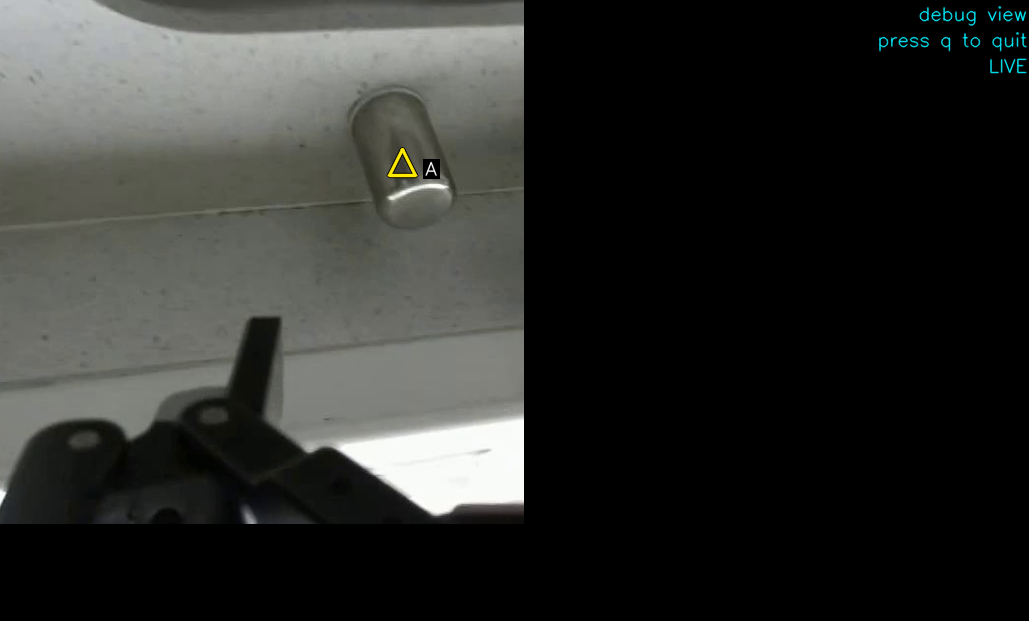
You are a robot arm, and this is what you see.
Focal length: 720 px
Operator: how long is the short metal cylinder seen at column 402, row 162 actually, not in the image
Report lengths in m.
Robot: 0.078
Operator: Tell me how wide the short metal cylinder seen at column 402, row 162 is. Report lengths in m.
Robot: 0.041
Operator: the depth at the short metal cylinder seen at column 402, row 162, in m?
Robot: 0.363
